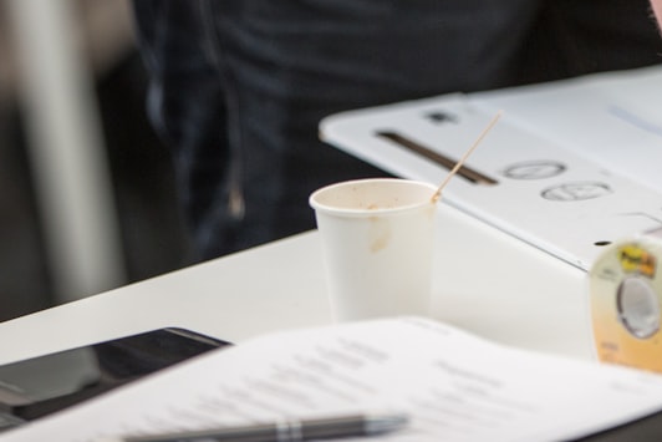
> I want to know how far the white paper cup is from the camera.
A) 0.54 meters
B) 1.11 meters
B
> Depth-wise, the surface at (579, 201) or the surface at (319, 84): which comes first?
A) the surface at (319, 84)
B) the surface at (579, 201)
B
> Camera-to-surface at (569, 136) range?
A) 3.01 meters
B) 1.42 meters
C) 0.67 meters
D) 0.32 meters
B
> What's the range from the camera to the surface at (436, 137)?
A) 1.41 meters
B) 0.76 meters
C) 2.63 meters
A
